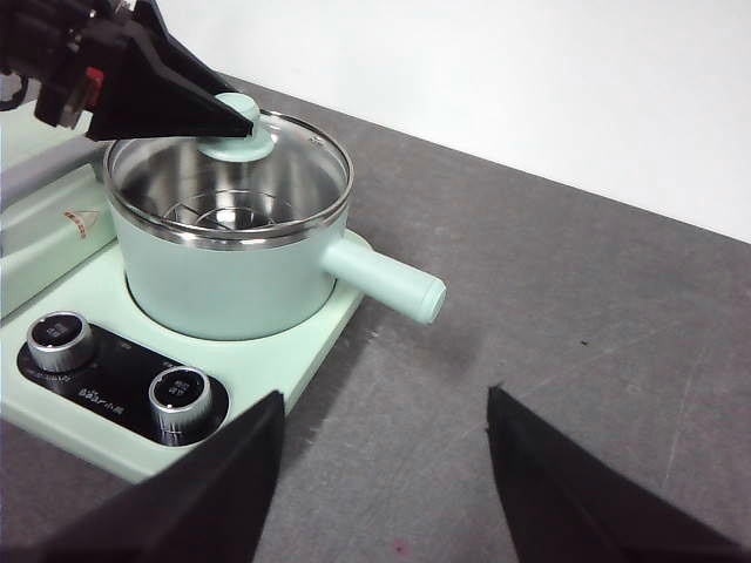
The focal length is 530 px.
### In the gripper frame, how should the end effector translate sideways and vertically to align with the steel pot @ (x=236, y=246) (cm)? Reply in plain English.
To center the steel pot @ (x=236, y=246) on the tool axis, the gripper moves 8.5 cm left and 2.0 cm down.

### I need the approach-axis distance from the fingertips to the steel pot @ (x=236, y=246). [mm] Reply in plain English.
The approach-axis offset between the TCP and the steel pot @ (x=236, y=246) is 186 mm.

